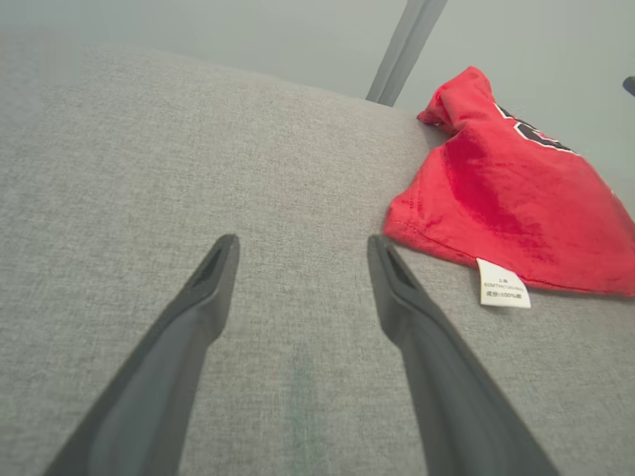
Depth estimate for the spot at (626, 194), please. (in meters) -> That's 0.443 meters.
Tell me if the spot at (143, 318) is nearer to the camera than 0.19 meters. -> Yes
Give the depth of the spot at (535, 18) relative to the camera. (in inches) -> The spot at (535, 18) sits about 25.2 inches away.
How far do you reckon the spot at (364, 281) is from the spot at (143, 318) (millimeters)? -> Close to 111 millimeters.
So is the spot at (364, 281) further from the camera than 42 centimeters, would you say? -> No
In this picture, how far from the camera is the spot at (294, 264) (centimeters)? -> It's 17.2 centimeters away.
